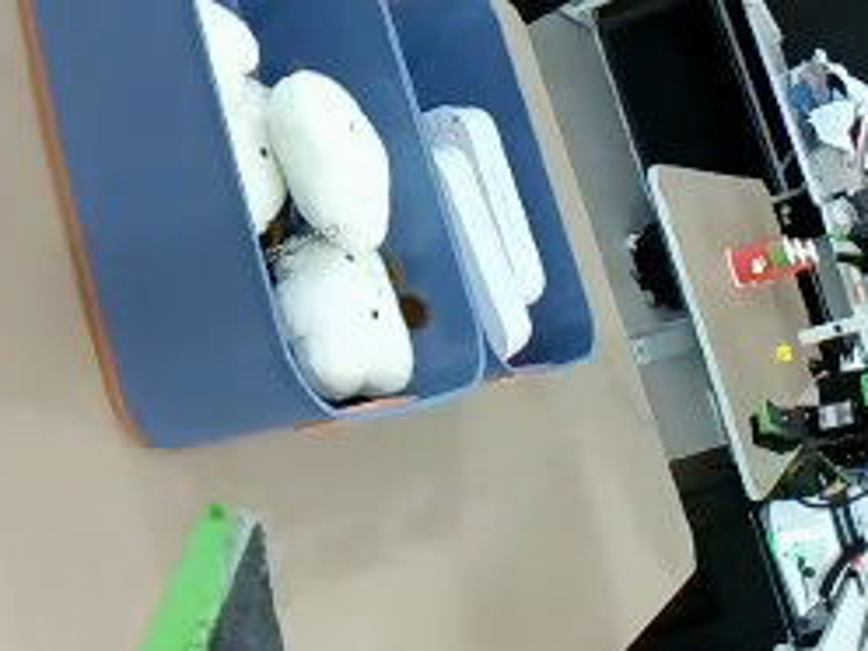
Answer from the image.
1. Which is the smaller object in reality, the fluffy white plush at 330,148 or the blue rectangular plastic basket at 180,299?
the fluffy white plush
2. Look at the fluffy white plush: is the blue rectangular plastic basket at 180,299 to its left or its right in the photo?
left
3. Compared to the plush toy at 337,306, does the blue rectangular plastic basket at 180,299 lie to the left or the right in this wrist-camera image?
left
4. In the image, should the fluffy white plush move up or down to reach the blue rectangular plastic basket at 180,299?
down
5. Which way does the fluffy white plush have to go in the picture to reach the plush toy? Up or down?
down
